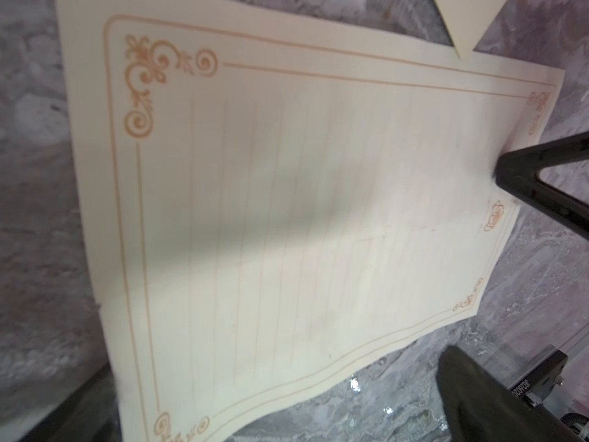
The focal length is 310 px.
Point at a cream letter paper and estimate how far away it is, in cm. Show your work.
Location: (297, 215)
Edges: (224, 438), (310, 18)
Apparent span = sqrt((310 - 224)^2 + (438 - 18)^2) = 429 px
True span: about 15.1 cm
Depth = focal length * true span / apparent span = 310 * 15.1 / 429 = 10.9 cm
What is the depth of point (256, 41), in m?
0.079
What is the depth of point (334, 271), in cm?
12.5
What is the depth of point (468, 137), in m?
0.137
